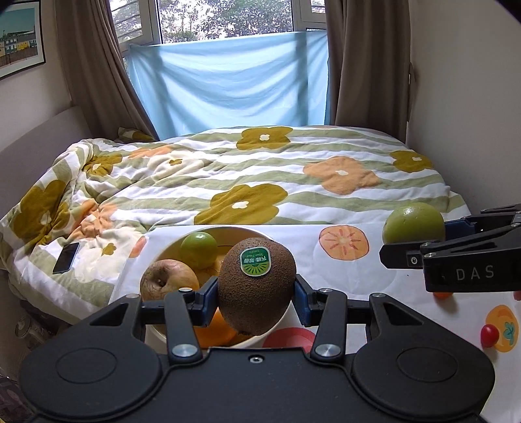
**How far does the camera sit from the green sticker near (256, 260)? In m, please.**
0.132 metres.

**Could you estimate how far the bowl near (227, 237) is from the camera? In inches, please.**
14.1 inches.

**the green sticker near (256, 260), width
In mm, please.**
17 millimetres.

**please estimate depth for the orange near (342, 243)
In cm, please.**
36.1 centimetres.

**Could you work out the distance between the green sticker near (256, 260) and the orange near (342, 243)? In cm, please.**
26.6 centimetres.

